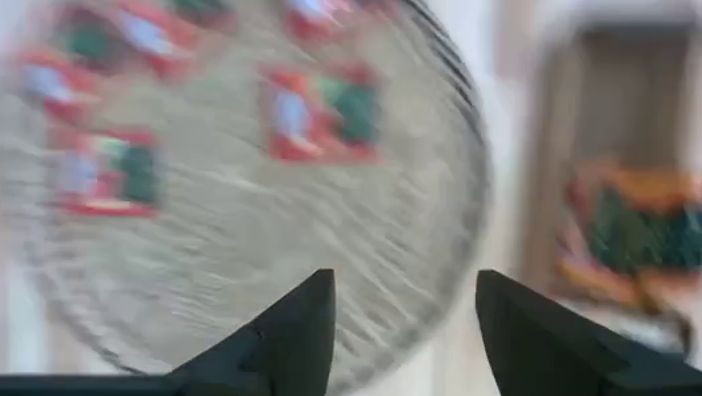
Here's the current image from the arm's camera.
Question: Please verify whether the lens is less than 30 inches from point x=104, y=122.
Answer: yes

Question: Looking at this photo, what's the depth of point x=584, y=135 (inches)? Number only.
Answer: 11.4

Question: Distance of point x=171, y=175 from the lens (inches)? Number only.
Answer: 12.7

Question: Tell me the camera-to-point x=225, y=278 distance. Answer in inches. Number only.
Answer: 12.9

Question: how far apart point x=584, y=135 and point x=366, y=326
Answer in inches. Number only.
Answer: 8.0

